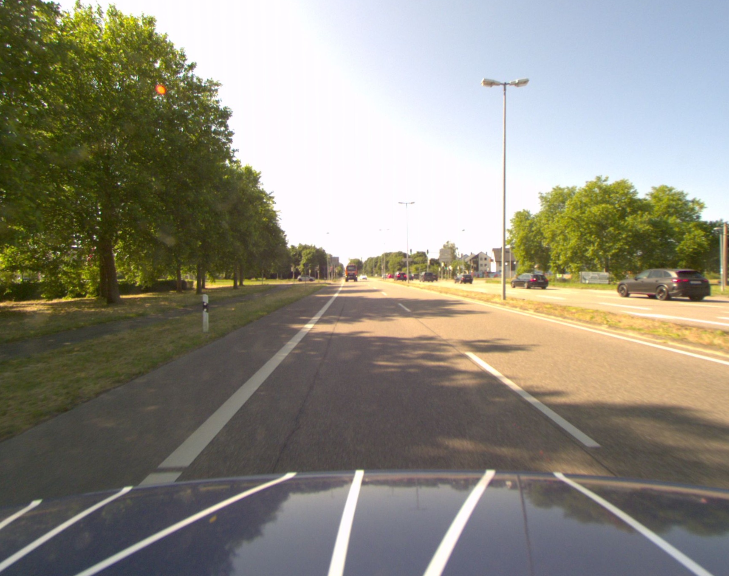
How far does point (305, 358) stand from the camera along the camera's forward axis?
7634mm

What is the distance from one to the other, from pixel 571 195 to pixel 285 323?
65.5 m

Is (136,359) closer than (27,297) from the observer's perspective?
Yes

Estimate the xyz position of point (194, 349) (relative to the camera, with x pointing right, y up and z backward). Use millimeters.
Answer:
(-3790, -1364, -8604)

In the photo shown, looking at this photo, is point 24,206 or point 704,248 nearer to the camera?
point 24,206

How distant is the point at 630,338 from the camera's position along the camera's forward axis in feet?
28.5

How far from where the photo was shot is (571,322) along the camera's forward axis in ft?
37.0

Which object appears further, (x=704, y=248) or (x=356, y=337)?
(x=704, y=248)

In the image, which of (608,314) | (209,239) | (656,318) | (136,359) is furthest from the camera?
(209,239)

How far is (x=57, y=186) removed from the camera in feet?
39.5

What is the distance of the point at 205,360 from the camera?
7915 mm

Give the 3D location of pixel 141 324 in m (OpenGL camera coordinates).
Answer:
(-8.47, -1.39, -14.64)

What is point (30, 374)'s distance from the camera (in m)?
7.07

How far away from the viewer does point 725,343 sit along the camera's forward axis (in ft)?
25.6

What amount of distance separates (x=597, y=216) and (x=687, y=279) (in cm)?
3452

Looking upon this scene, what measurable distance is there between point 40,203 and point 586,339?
50.3 feet

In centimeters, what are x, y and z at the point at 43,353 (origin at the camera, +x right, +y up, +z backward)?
(-798, -161, -955)

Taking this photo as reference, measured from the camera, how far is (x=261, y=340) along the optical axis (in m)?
9.98

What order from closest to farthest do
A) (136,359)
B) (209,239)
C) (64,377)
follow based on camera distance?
(64,377) < (136,359) < (209,239)

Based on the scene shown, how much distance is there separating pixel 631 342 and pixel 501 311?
6.83 m

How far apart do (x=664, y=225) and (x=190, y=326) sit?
187 ft

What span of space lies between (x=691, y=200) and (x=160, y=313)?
70808 millimetres

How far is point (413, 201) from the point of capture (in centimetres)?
4801
